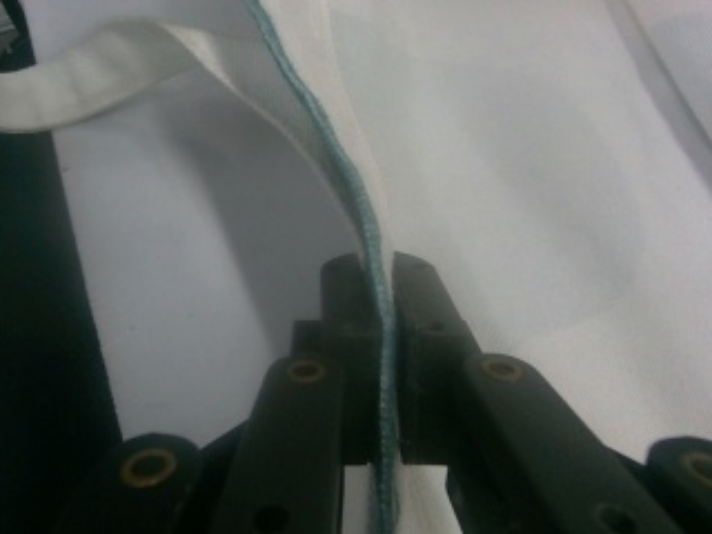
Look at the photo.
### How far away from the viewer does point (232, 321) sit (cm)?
around 14.6 centimeters

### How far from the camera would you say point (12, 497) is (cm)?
around 18.3 centimeters

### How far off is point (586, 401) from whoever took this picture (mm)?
around 140 millimeters

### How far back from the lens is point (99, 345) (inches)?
around 5.7 inches

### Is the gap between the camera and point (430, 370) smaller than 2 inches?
nope

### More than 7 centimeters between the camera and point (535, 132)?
yep

